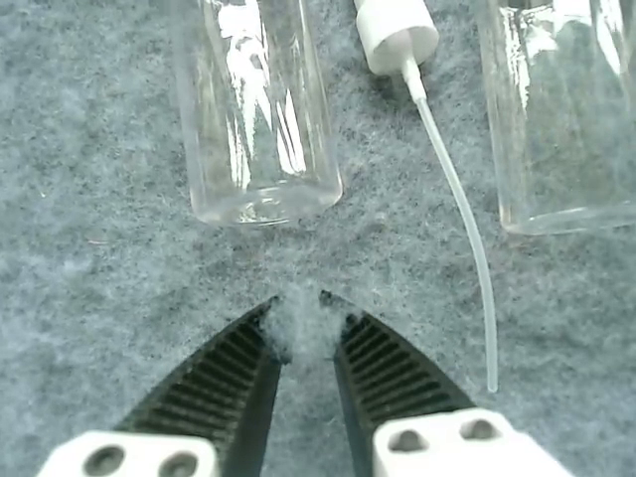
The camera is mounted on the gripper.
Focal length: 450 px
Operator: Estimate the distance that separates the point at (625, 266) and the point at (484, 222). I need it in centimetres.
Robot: 4.5 centimetres
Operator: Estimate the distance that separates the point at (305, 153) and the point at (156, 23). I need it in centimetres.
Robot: 8.2 centimetres
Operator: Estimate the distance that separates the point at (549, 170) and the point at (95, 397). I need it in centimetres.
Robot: 15.8 centimetres
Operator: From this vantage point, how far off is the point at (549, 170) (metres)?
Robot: 0.143 metres
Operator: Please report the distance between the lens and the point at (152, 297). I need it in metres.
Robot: 0.143 metres
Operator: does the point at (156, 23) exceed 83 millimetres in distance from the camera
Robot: yep
